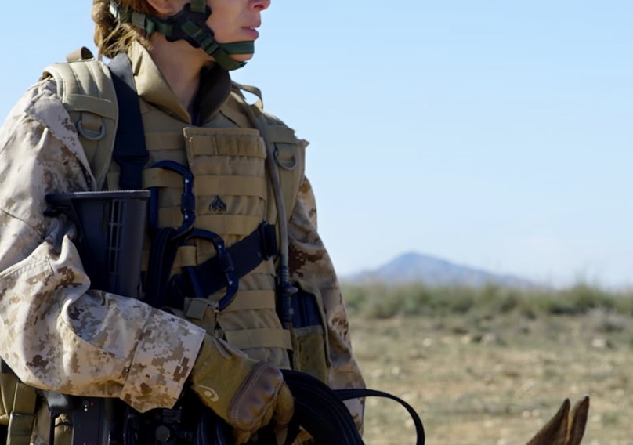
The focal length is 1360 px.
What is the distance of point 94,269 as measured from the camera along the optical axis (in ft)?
9.71

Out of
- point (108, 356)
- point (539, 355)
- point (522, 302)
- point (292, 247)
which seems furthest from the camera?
point (522, 302)

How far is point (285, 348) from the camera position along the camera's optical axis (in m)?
3.30

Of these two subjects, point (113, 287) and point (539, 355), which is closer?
point (113, 287)

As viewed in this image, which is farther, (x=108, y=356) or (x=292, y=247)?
(x=292, y=247)

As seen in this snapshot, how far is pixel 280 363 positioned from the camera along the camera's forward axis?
3.30 metres

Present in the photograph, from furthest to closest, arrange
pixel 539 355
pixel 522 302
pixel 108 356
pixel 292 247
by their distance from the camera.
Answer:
pixel 522 302
pixel 539 355
pixel 292 247
pixel 108 356

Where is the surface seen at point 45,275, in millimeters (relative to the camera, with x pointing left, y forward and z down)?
(551, 2831, 110)

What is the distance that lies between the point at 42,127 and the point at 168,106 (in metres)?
0.34

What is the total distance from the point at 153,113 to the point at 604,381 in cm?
1213

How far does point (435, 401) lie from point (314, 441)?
1006 cm

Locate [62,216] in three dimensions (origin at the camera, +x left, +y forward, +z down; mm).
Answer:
(538, 2949, -11)

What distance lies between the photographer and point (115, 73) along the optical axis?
3.21m

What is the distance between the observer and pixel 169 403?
2.87m

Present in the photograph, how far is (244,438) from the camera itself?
3048 mm

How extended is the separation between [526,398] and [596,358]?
385 centimetres

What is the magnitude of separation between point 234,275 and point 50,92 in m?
0.57

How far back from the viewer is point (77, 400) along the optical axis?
9.89ft

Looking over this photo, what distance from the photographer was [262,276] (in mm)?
3291

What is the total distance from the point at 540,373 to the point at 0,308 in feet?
43.0

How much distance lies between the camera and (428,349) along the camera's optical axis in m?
18.5

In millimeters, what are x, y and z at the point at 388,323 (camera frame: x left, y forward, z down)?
(-1242, 23263, 1729)

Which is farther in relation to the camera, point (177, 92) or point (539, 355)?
point (539, 355)
